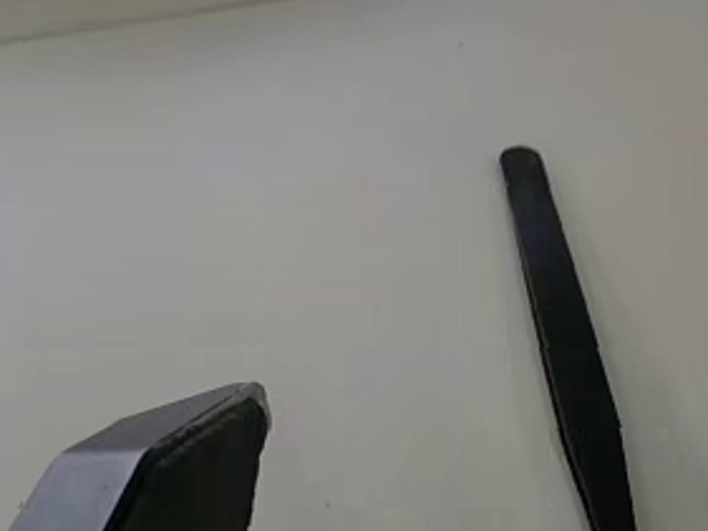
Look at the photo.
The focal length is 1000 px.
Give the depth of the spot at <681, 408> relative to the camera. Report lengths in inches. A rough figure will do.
6 inches
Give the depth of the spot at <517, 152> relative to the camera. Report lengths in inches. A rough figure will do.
8 inches
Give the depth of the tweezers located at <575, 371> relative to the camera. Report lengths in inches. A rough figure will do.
6 inches
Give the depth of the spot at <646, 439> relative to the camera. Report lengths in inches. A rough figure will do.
6 inches
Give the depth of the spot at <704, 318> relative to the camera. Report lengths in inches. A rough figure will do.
7 inches
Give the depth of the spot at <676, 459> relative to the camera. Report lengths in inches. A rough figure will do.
6 inches
